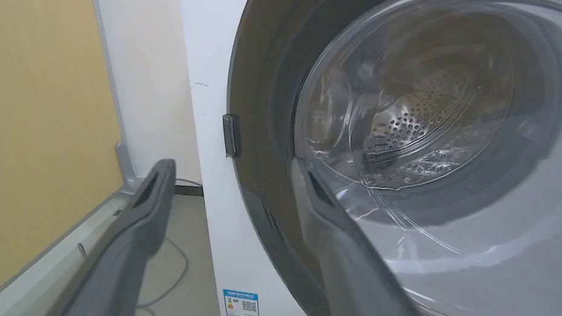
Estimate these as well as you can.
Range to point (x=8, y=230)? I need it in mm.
644 mm.
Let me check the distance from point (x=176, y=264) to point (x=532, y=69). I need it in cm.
85 cm.
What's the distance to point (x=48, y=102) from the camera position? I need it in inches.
28 in.
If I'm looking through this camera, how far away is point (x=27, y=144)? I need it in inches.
27 in.
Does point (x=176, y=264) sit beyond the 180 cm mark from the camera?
No.
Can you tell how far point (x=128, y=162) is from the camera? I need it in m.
1.08 m.
